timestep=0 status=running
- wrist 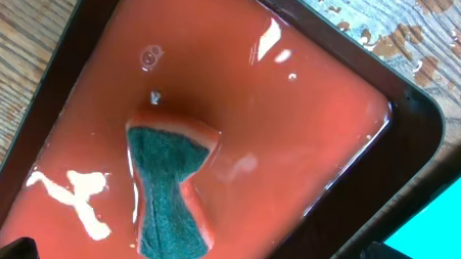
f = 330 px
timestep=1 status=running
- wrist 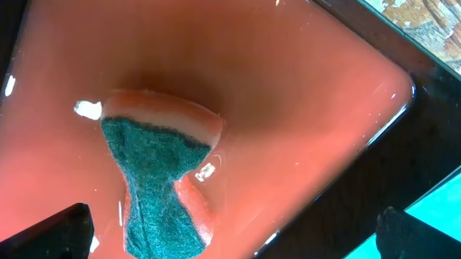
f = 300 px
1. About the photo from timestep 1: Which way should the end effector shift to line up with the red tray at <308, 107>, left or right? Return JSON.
{"result": "right"}
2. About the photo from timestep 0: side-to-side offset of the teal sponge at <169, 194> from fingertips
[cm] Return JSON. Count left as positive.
{"left_cm": 1.8}
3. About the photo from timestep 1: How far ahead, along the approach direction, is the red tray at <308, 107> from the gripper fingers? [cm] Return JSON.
{"result_cm": 6.4}
